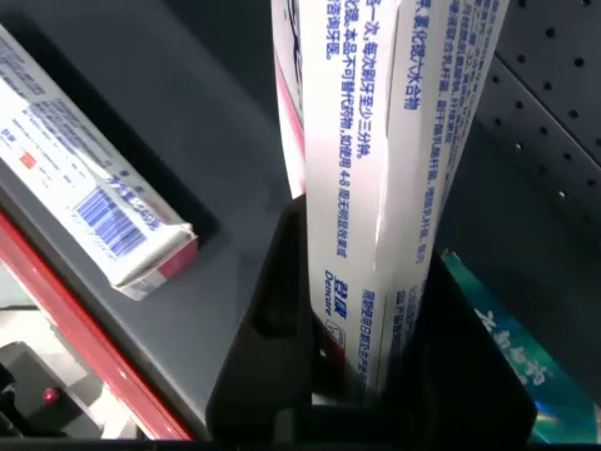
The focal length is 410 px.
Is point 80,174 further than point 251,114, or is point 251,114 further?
point 251,114

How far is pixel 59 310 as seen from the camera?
23.5cm

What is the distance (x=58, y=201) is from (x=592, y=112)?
0.303 meters

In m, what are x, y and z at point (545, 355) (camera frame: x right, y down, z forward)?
(0.146, 0.077, 0.237)

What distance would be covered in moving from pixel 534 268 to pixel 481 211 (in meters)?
0.058

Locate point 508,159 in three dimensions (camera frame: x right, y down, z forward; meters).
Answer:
(0.163, -0.051, 0.314)

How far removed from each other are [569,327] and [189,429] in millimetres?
271

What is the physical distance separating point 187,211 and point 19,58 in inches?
4.38

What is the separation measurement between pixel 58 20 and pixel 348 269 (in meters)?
0.308

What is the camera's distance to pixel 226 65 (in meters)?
0.290

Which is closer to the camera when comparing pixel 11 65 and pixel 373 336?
pixel 373 336

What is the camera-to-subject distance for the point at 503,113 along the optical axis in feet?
0.974

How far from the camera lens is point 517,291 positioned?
11.62 inches

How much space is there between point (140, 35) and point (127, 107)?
5.6 centimetres

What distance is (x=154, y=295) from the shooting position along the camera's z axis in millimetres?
246

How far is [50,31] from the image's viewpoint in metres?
0.275

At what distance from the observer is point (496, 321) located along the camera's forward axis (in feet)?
0.774

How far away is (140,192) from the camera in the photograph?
0.190 meters

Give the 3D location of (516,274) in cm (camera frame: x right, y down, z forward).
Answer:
(16.0, 3.7, 29.8)

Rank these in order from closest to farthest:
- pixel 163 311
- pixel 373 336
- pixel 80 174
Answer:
pixel 373 336 < pixel 80 174 < pixel 163 311

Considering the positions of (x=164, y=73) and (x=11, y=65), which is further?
(x=164, y=73)

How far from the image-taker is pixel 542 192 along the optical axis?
310mm

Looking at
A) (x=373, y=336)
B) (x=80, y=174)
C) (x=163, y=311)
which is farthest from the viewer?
(x=163, y=311)
